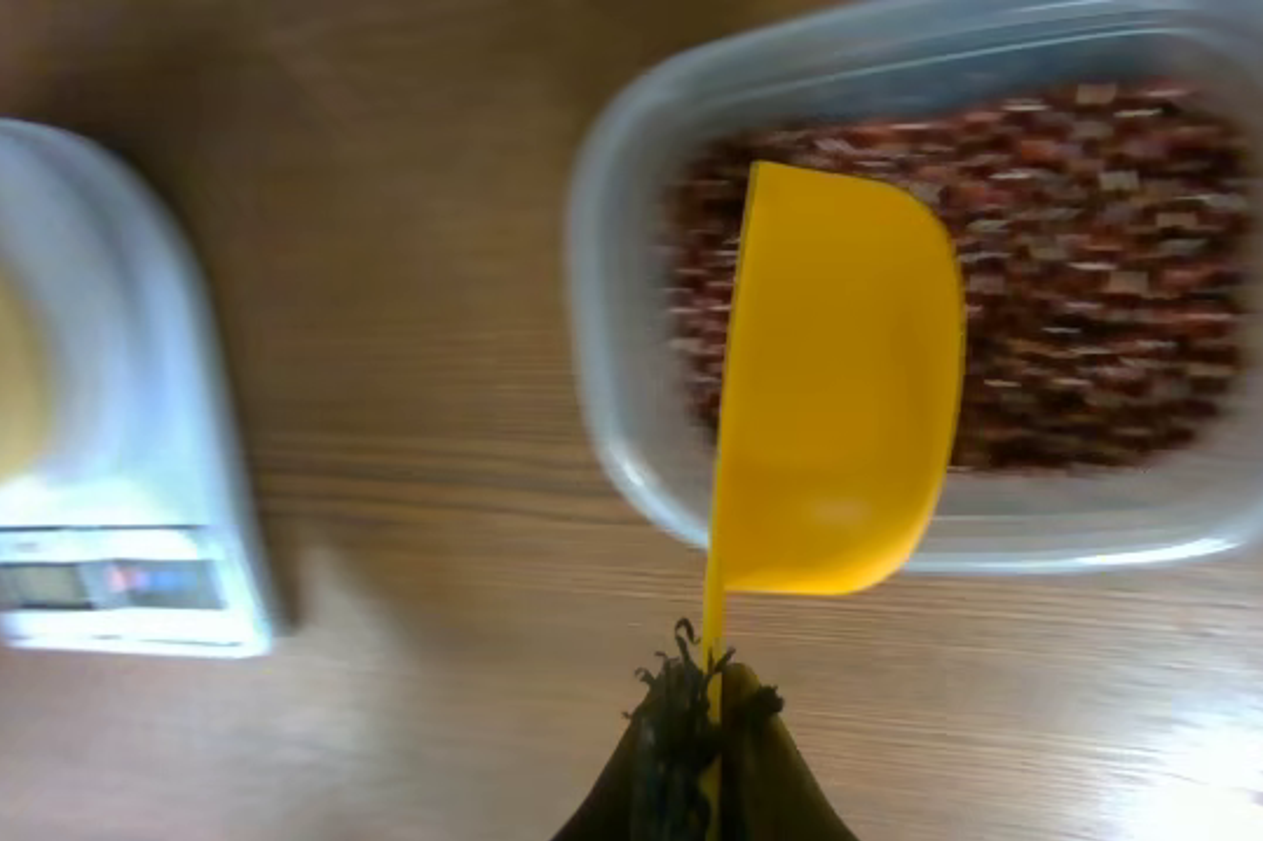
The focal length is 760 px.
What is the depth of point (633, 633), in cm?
28.0
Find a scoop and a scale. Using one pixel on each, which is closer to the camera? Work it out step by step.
Scoop: pixel (849, 317), depth ≈ 9.6 cm
Scale: pixel (120, 570), depth ≈ 32.2 cm
Comparison: 9.6 < 32.2
Closer: scoop
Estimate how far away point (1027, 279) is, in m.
0.184
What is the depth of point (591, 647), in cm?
28.6
